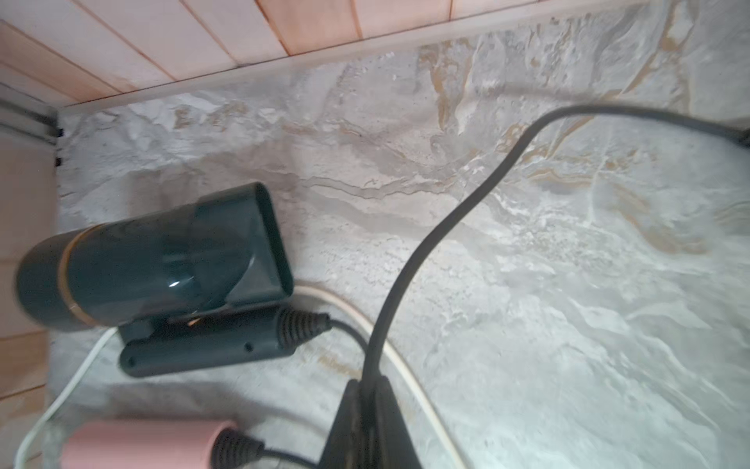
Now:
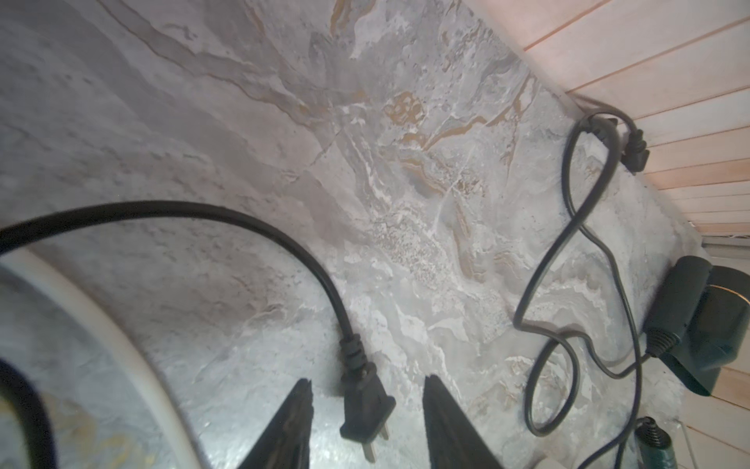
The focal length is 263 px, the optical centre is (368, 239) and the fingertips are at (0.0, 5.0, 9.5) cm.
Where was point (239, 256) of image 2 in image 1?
[427, 285]
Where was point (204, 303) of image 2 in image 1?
[416, 317]
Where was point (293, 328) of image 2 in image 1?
[476, 328]
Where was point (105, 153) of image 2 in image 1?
[358, 252]
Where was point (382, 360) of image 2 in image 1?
[572, 353]
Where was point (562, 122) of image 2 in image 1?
out of view
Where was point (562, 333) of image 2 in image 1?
out of view
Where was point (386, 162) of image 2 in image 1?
[513, 184]
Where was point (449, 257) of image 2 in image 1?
[626, 239]
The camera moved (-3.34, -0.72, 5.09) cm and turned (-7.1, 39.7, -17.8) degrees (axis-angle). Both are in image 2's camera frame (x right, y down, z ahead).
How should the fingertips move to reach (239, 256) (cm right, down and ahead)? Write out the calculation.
Same point in image 1: (427, 285)
Lens distortion: small, but non-square pixels can throw off triangulation
Depth: about 10.6 cm
Right of the camera = (x - centre x) * depth / focal length = (239 - 368) * 10.6 / 263 = -5.2 cm
Down from the camera = (y - centre y) * depth / focal length = (256 - 239) * 10.6 / 263 = 0.7 cm
From the fingertips = (right, down, depth) - fingertips = (-5.2, 0.7, 10.6) - (0.0, 5.0, 9.5) = (-5.2, -4.3, 1.1) cm
Between the fingers? no
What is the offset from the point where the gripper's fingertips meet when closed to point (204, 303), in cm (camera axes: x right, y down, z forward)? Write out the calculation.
Same point in image 1: (416, 317)
Lens distortion: small, but non-square pixels can throw off triangulation
Depth: about 10.1 cm
Right of the camera: about -6.3 cm
Down from the camera: about 2.3 cm
From the fingertips = (right, down, depth) - fingertips = (-6.3, 2.3, 10.1) - (0.0, 5.0, 9.5) = (-6.3, -2.7, 0.6) cm
Between the fingers? no
